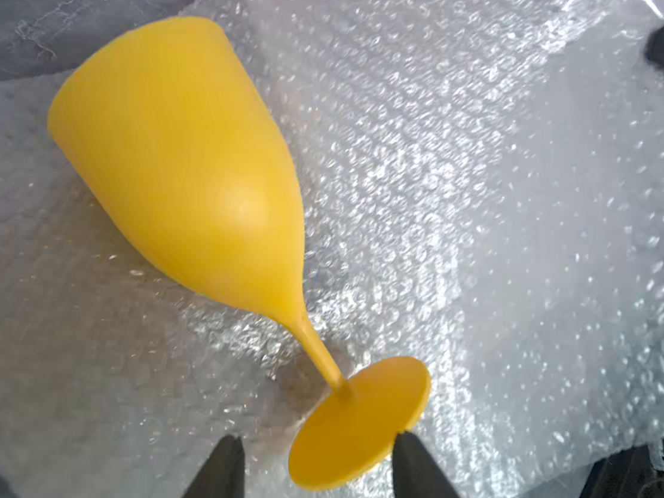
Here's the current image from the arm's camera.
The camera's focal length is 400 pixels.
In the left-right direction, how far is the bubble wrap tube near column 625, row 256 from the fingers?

5.4 in right, more or less.

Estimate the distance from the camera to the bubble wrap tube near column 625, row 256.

The depth is 7.0 in.

